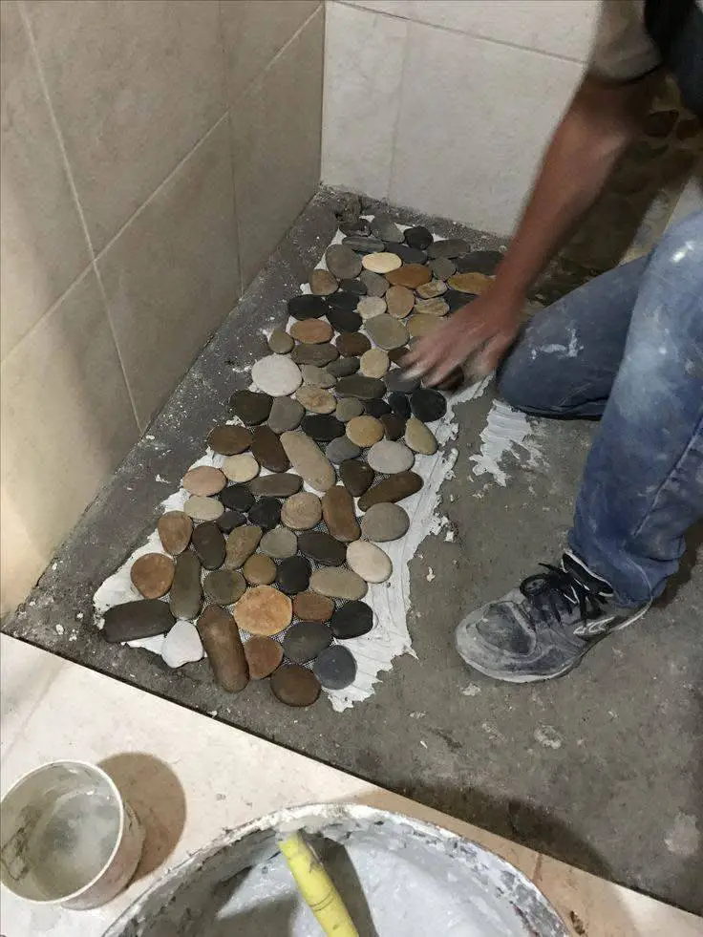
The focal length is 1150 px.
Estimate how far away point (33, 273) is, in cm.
129.4
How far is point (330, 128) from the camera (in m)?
1.97
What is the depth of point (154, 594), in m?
1.52
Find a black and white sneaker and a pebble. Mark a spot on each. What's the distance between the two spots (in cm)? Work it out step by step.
Black and white sneaker: at (543, 624), depth ≈ 148.3 cm
Pebble: at (223, 649), depth ≈ 147.5 cm
Gap across the image ≈ 41.3 cm
Depth gap = 148.3 − 147.5 = 0.8 cm
Distance = √(gap across the image² + depth gap²) = √(41.3² + 0.8²) = 41.3 cm
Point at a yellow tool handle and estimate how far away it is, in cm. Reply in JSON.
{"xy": [317, 887], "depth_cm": 109.4}
